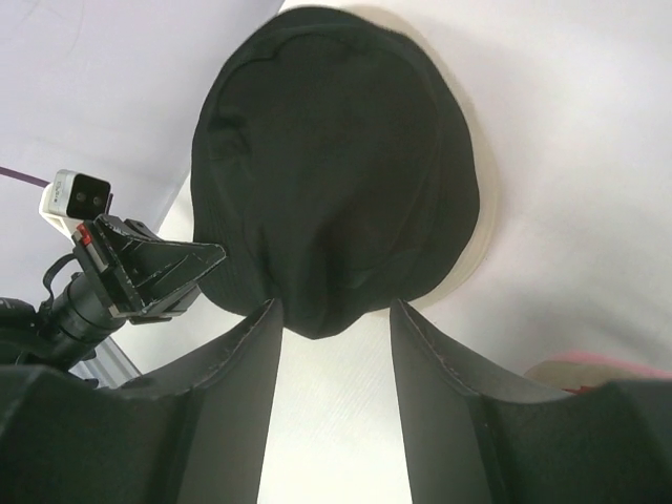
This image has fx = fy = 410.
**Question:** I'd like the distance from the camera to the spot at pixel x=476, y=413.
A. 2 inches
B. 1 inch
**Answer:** A. 2 inches

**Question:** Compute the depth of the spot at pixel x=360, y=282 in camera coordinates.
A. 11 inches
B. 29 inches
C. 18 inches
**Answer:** A. 11 inches

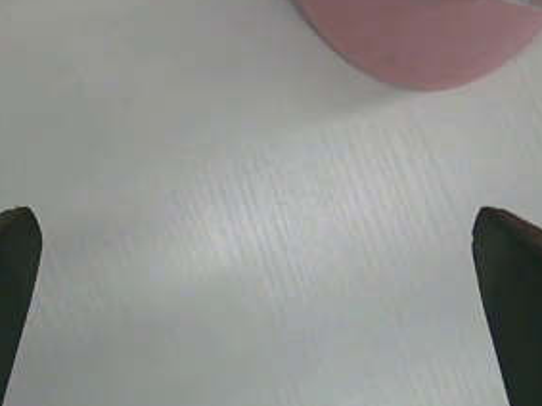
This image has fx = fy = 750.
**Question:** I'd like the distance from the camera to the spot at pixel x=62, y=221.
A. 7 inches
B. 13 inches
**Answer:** B. 13 inches

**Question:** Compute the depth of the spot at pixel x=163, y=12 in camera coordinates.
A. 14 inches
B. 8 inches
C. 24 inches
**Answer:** A. 14 inches

